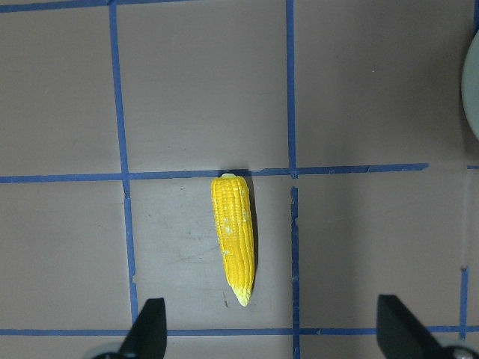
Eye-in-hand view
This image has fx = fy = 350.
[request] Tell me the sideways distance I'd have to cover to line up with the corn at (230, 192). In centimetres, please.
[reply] 2.9 cm left
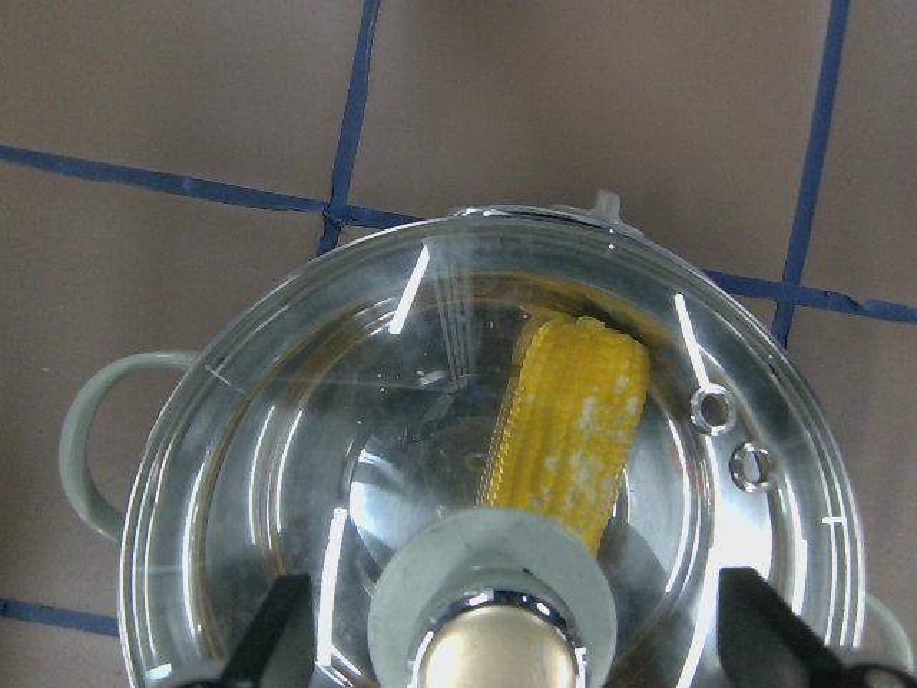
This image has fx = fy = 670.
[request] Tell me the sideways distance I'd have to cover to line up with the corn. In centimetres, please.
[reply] 2.9 cm right
